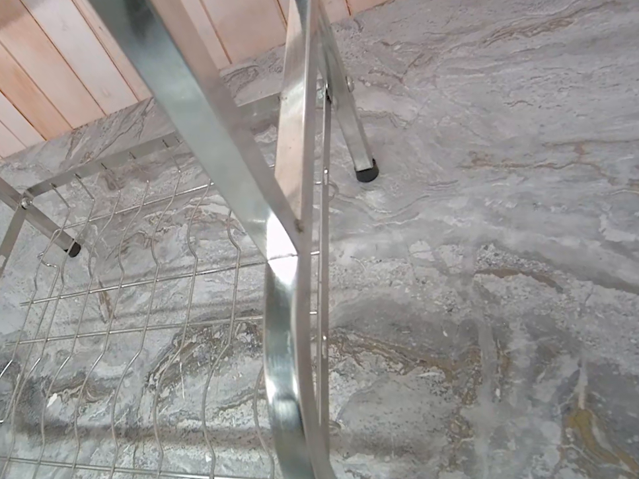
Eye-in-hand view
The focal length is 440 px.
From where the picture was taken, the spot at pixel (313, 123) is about 19 centimetres away.
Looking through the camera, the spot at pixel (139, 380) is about 32 centimetres away.
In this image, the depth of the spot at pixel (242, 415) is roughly 29 centimetres.
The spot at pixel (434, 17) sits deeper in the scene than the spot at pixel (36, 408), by 10 centimetres.
